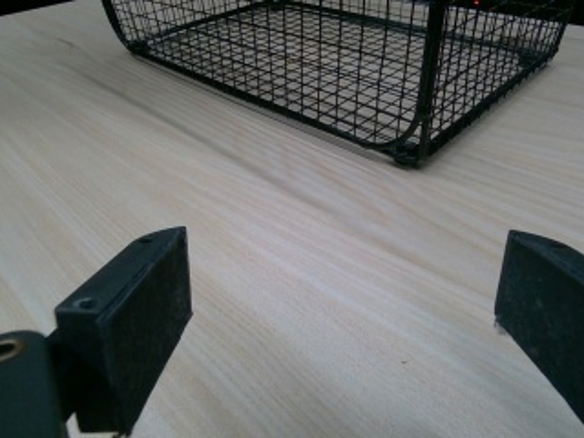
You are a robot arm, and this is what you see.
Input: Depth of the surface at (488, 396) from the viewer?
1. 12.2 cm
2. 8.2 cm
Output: 1.
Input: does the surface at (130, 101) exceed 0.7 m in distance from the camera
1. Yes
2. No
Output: 2.
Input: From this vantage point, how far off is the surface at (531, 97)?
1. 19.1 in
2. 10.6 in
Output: 2.
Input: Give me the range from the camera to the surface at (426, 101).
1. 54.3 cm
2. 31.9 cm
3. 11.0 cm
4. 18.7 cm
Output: 4.
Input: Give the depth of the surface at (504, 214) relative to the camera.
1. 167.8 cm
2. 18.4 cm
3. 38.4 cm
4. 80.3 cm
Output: 2.
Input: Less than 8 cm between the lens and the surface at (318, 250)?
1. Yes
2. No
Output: 2.
